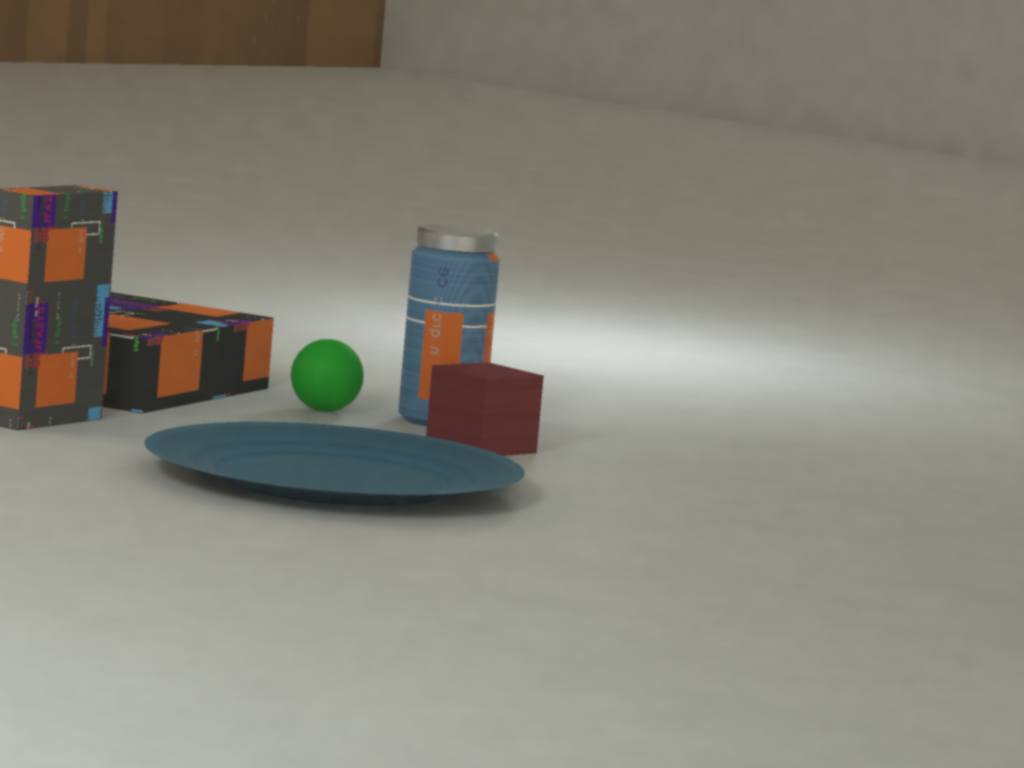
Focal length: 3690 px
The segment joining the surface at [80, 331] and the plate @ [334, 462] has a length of 0.23 meters.
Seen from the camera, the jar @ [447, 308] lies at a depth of 2.81 meters.
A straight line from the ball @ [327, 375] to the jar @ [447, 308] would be 0.11 meters long.
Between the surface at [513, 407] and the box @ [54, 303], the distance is 0.35 meters.
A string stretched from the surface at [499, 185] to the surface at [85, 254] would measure 2.11 meters.
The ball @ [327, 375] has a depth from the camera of 2.83 meters.
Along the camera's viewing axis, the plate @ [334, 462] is 2.62 meters out.
